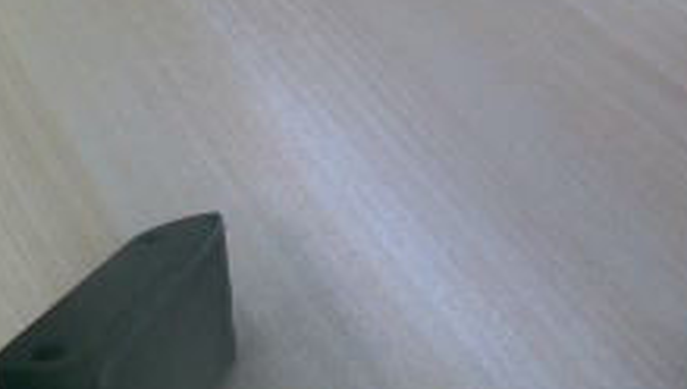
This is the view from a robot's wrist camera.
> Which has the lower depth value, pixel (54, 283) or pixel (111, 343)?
Pixel (111, 343)
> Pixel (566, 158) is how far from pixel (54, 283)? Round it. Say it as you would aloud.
Nine centimetres
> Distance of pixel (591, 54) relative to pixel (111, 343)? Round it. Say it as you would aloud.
Ten centimetres
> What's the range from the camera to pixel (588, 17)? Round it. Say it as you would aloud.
Thirteen centimetres
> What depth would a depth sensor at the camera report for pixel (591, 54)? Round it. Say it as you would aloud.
Twelve centimetres
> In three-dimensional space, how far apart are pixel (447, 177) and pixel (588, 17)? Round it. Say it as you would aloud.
Five centimetres
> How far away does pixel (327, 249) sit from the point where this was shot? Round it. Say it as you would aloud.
Eleven centimetres
